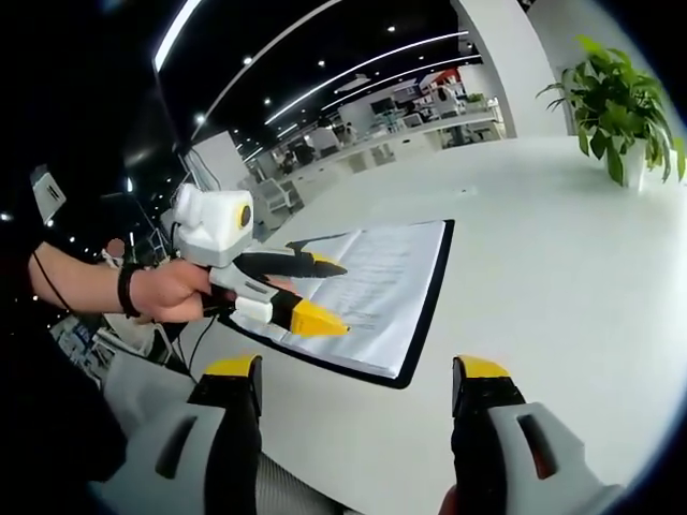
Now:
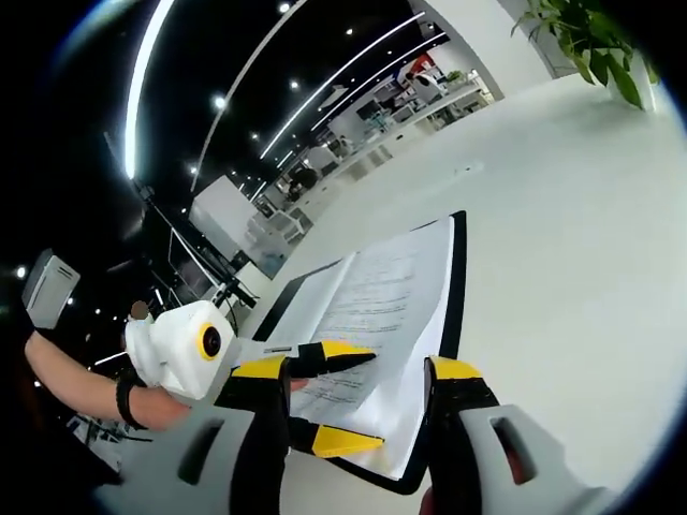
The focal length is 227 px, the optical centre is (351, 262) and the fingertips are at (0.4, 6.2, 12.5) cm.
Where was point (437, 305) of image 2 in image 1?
[423, 284]
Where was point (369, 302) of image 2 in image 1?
[374, 264]
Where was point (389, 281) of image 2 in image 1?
[390, 255]
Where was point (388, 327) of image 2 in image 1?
[388, 283]
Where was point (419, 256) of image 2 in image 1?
[415, 244]
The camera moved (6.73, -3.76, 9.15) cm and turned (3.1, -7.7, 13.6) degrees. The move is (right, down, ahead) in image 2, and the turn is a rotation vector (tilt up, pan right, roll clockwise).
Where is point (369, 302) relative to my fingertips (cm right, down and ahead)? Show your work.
In image 1: (374, 264)
Lens distortion: small
With the camera's turn undone = (374, 264) rotated by (-3.1, 7.7, -13.6) degrees = (406, 267)
Parallax in x = 406 - 369 = 37 px
Pixels from centre = 406 - 351 = 55 px
Depth = (focal length * move right - pixels from centre * move ahead) / parallax = (227 * 6.73 - 55 * 9.15) / 37 = (1527.71 - 503.25) / 37 = 1024.46 / 37 = 27.7 cm
Right of the camera = (x - centre x) * depth / focal length = (369 - 351) * 27.7 / 227 = 2.2 cm
Down from the camera = (y - centre y) * depth / focal length = (302 - 262) * 27.7 / 227 = 4.9 cm
From the fingertips = (right, down, depth) - fingertips = (2.2, 4.9, 27.7) - (0.4, 6.2, 12.5) = (1.8, -1.3, 15.2) cm
Would the fingertips close on that exact spot? no
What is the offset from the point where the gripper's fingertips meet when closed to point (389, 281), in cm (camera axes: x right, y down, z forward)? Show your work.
In image 1: (390, 255)
Lens distortion: small
With the camera's turn undone = (390, 255) rotated by (-3.1, 7.7, -13.6) degrees = (421, 254)
Parallax in x = 421 - 389 = 32 px
Pixels from centre = 421 - 351 = 70 px
Depth = (focal length * move right - pixels from centre * move ahead) / parallax = (227 * 6.73 - 70 * 9.15) / 32 = (1527.71 - 640.5) / 32 = 887.21 / 32 = 27.7 cm
Right of the camera = (x - centre x) * depth / focal length = (389 - 351) * 27.7 / 227 = 4.6 cm
Down from the camera = (y - centre y) * depth / focal length = (281 - 262) * 27.7 / 227 = 2.3 cm
From the fingertips = (right, down, depth) - fingertips = (4.6, 2.3, 27.7) - (0.4, 6.2, 12.5) = (4.2, -3.9, 15.2) cm
Would the fingertips close on that exact spot? no
